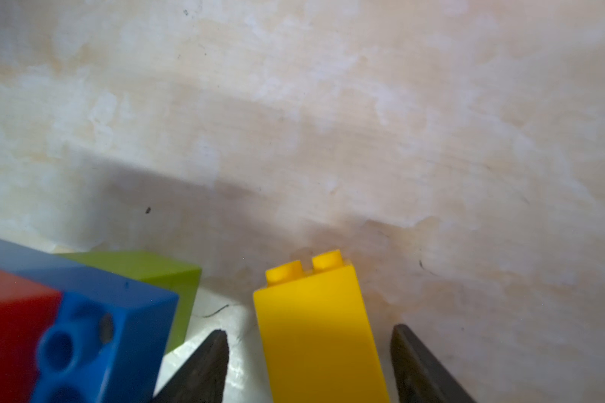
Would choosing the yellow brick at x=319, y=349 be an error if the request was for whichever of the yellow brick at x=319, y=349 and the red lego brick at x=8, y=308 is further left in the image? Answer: Yes
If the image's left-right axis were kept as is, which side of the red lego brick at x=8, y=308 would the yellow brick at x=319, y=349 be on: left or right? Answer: Right
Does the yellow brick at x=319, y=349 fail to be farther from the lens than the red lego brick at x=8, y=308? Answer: No
